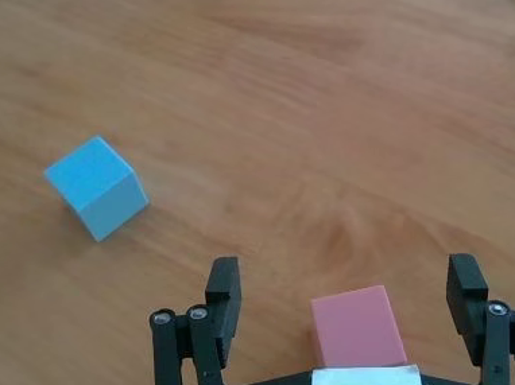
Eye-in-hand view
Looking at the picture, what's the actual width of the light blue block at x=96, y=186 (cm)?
I'd estimate 3.1 cm.
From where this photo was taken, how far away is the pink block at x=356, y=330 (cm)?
Close to 19.8 cm.
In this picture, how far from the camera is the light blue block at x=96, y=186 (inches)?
About 9.3 in from the camera.
